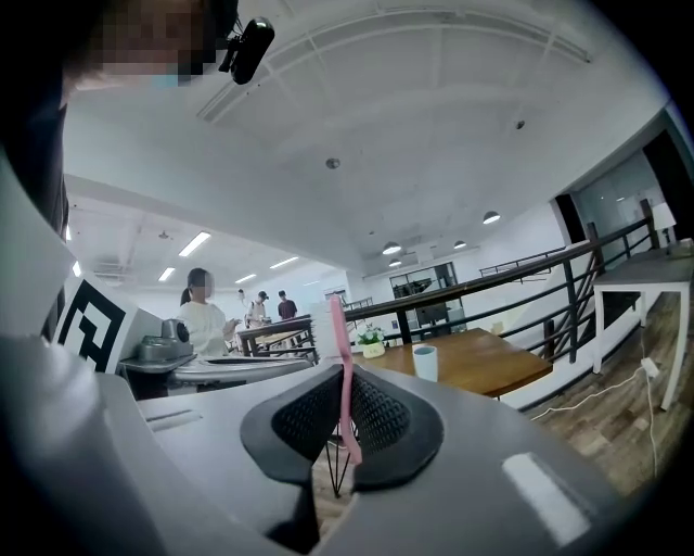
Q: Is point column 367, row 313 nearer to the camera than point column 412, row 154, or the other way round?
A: Point column 367, row 313.
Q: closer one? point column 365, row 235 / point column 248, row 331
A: Point column 248, row 331.
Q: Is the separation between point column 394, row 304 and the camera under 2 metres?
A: Yep.
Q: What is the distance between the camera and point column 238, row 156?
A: 1.65 metres.
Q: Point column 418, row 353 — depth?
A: 0.51 metres.
